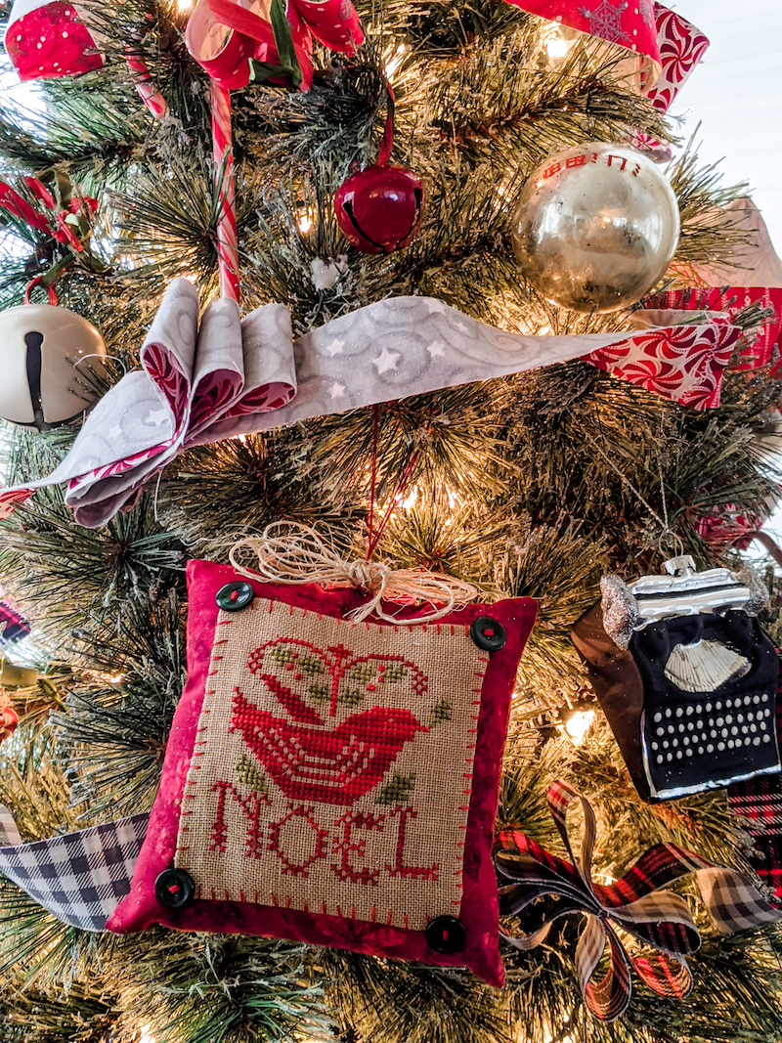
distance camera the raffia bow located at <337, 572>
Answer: 14 inches.
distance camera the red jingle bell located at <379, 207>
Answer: 13 inches.
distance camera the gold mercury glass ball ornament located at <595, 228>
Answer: 14 inches.
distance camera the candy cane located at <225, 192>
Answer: 14 inches.
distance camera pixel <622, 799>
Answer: 17 inches.
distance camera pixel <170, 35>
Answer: 15 inches.
